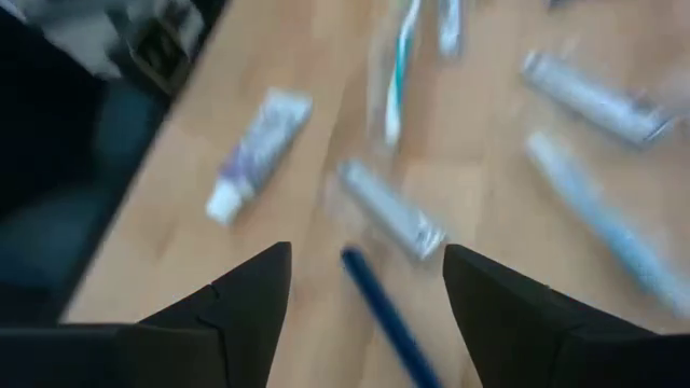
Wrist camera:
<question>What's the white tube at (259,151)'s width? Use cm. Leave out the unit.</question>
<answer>2.6</answer>
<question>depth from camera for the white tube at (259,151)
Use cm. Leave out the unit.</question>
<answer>21.2</answer>
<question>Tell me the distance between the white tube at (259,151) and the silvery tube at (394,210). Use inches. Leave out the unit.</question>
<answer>3.6</answer>
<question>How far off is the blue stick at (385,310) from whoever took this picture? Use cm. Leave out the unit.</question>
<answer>15.9</answer>
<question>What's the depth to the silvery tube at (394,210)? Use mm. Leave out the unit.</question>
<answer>177</answer>
